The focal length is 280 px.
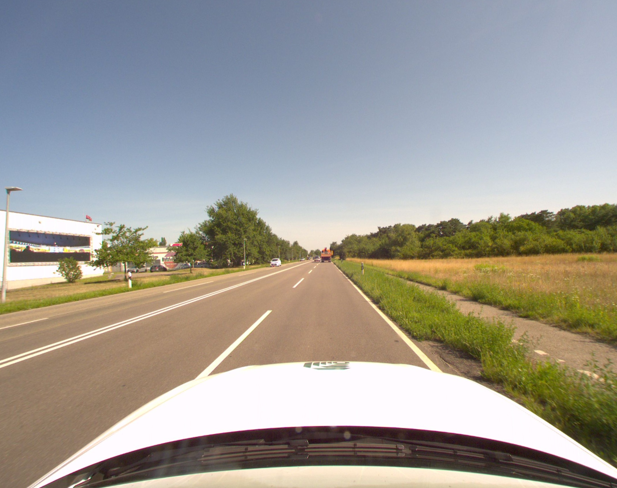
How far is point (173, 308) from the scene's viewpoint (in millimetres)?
8768

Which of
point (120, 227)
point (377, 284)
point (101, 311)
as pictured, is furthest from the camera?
point (120, 227)

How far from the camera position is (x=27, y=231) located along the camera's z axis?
3765 centimetres

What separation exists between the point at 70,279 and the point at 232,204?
1254 inches

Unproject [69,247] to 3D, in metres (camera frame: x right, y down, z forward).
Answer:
(-35.24, 0.62, 43.61)

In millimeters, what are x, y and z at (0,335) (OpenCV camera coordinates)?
(-6894, 2041, 6614)

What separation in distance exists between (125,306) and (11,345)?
4861mm

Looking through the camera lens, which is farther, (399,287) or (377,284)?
(377,284)

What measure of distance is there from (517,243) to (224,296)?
6018 cm

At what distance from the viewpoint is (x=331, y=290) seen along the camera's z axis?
12.7m

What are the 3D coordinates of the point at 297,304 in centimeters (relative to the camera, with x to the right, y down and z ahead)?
(-32, 192, 893)

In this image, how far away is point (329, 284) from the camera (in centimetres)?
1562

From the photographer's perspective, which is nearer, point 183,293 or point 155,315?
point 155,315

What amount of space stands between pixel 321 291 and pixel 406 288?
369cm

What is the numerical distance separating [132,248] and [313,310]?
29.8 meters

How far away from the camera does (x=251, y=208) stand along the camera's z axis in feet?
212

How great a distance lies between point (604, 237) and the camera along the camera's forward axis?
4416 centimetres

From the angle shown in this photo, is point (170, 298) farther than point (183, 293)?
No

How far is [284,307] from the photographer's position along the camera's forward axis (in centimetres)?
868

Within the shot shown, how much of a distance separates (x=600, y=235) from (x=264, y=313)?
62.2m

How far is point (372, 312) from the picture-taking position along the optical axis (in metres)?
7.46

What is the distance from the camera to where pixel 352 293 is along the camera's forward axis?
11308mm

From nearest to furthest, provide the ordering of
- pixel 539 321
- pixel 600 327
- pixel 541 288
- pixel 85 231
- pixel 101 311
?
pixel 600 327 < pixel 539 321 < pixel 541 288 < pixel 101 311 < pixel 85 231
